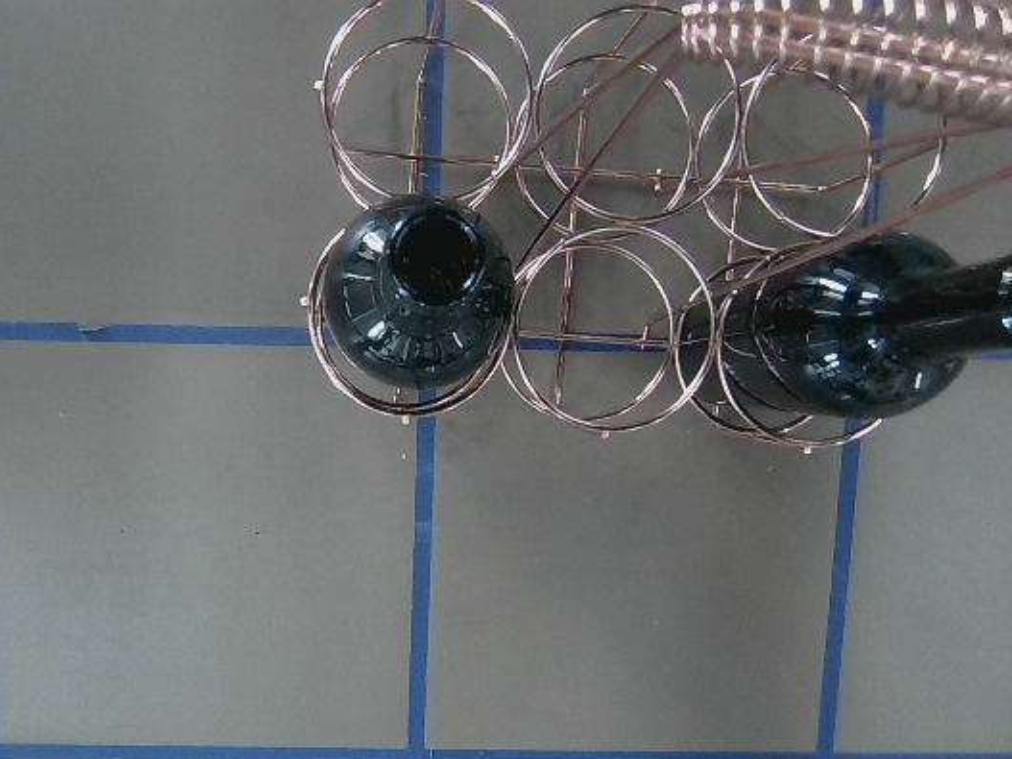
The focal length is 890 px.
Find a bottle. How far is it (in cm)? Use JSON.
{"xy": [417, 269], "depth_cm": 23.1}
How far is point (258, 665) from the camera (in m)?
0.505
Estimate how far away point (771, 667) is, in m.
0.511
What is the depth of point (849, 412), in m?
0.336
